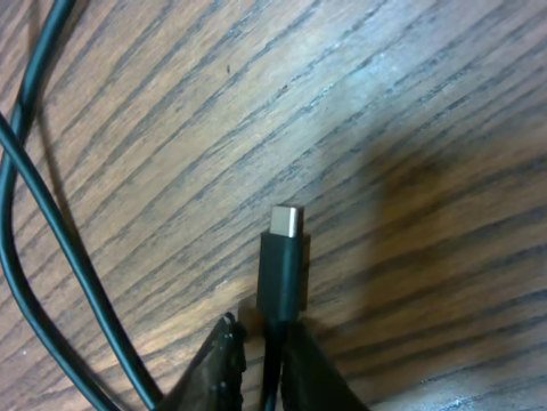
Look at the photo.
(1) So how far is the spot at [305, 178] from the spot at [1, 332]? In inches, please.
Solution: 5.2 in.
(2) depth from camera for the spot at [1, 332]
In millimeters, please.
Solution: 139 mm.
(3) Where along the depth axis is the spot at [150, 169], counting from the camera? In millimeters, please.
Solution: 109 mm.
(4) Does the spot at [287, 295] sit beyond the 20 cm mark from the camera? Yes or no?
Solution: No.
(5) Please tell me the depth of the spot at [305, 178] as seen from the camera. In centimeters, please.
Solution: 9.5 cm.
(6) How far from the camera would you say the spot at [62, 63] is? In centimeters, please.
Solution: 11.3 cm.
